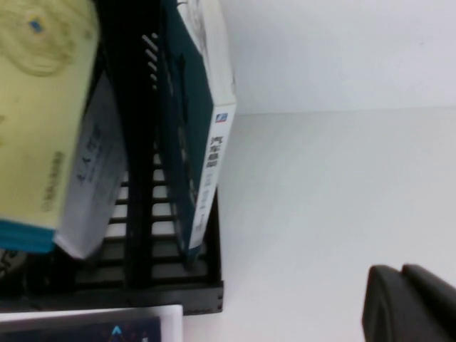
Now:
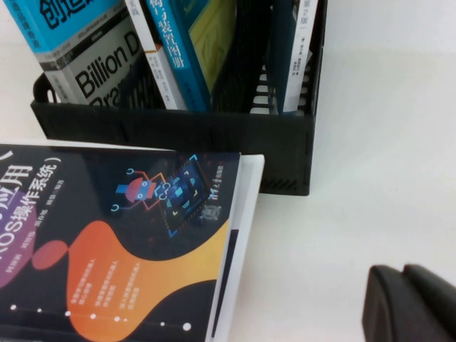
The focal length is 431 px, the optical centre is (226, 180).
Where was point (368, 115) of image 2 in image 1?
[262, 201]
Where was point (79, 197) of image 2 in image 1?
out of view
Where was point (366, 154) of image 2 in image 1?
[265, 252]
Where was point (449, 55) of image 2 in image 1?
[325, 114]
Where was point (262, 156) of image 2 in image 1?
[179, 306]
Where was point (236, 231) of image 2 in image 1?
out of view
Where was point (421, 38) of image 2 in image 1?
[299, 102]
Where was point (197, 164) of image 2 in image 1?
[121, 338]
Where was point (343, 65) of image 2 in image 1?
[232, 136]
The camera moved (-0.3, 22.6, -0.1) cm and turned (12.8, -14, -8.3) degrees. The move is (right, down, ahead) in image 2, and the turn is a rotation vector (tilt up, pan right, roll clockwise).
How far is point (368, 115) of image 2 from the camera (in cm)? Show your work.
Match in image 1: (262, 201)
Lens distortion: small
With the camera's turn undone = (262, 201) rotated by (-12.8, 14, 8.3) degrees = (365, 318)
Parallax in y = 318 - 115 = 203 px
Pixels from centre = 318 - 180 = 138 px
Depth = (focal length · move down - pixels from centre · move ahead) / parallax = (431 · 22.6 - 138 · (-0.1)) / 203 = (9740.6 - (-13.8)) / 203 = 9754.4 / 203 = 48.1 cm
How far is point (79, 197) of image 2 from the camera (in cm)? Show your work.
Match in image 1: out of view, so can't triangulate
Estimated depth ≈ 34.3 cm
